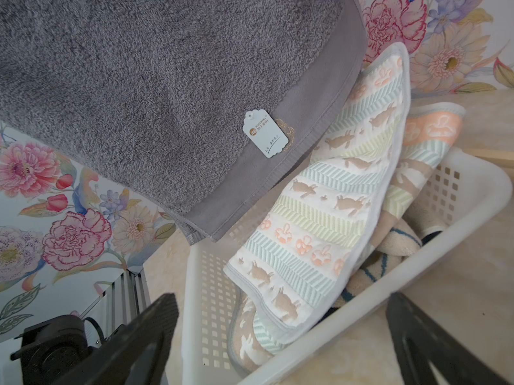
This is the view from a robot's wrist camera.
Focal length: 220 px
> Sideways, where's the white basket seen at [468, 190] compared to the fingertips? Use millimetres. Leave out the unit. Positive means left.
-183
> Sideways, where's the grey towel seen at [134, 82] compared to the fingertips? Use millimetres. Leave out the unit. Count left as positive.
139
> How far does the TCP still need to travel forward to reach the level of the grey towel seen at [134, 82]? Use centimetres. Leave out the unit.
15.8
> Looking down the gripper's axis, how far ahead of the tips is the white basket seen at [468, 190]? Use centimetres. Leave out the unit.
12.8
